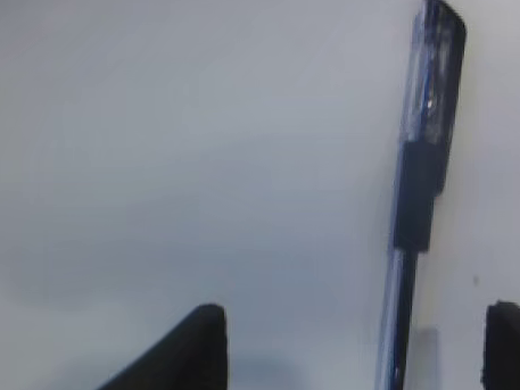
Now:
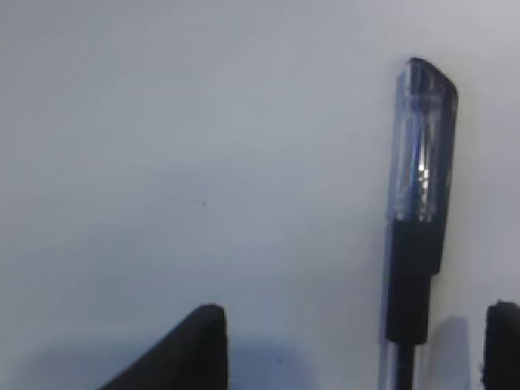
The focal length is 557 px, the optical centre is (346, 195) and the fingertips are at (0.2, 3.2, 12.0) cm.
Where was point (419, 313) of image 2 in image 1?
[424, 228]
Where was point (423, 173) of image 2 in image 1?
[432, 100]
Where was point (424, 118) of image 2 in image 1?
[436, 50]
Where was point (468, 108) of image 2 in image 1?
[476, 50]
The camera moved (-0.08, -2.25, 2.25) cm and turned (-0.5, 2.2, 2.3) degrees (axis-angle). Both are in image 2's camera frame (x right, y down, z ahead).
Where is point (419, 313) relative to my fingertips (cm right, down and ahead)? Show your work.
Match in image 1: (424, 228)
Lens distortion: small
Without the rotation = (424, 228) rotated by (0.5, -2.2, -2.3) degrees = (403, 220)
Disparity in y = 220 - 313 = -93 px
Pixels from centre = 220 - 195 = 25 px
Depth = (focal length × move down - pixels from centre × move ahead) / disparity = (557 × (-2.25) - 25 × 2.25) / (-93) = (-1253.25 - 56.25) / (-93) = -1309.5 / (-93) = 14.1 cm
Right of the camera = (x - centre x) × depth / focal length = (419 - 346) × 14.1 / 557 = 1.8 cm
Down from the camera = (y - centre y) × depth / focal length = (313 - 195) × 14.1 / 557 = 3.0 cm
From the fingertips = (right, down, depth) - fingertips = (1.8, 3.0, 14.1) - (0.2, 3.2, 12.0) = (1.6, -0.2, 2.1) cm
Between the fingers? no
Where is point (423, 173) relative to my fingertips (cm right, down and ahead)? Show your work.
Match in image 1: (432, 100)
Lens distortion: small
Without the rotation = (432, 100) rotated by (0.5, -2.2, -2.3) degrees = (406, 93)
Disparity in y = 93 - 173 = -80 px
Pixels from centre = 93 - 195 = -102 px
Depth = (focal length × move down - pixels from centre × move ahead) / disparity = (557 × (-2.25) - (-102) × 2.25) / (-80) = (-1253.25 - (-229.5)) / (-80) = -1023.75 / (-80) = 12.8 cm
Right of the camera = (x - centre x) × depth / focal length = (423 - 346) × 12.8 / 557 = 1.8 cm
Down from the camera = (y - centre y) × depth / focal length = (173 - 195) × 12.8 / 557 = -0.5 cm
From the fingertips = (right, down, depth) - fingertips = (1.8, -0.5, 12.8) - (0.2, 3.2, 12.0) = (1.6, -3.7, 0.8) cm
Between the fingers? no
